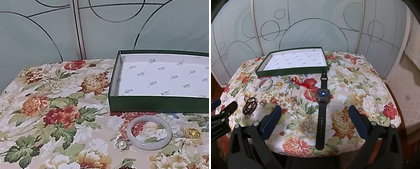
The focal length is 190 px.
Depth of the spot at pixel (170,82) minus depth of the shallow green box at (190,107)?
The gap is 0.097m.
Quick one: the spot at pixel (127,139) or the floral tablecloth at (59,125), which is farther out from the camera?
That's the floral tablecloth at (59,125).
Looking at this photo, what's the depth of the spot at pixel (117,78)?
Estimated at 0.422m.
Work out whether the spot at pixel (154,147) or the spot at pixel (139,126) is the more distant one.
The farther one is the spot at pixel (139,126).
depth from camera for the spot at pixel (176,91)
The depth is 0.364m.
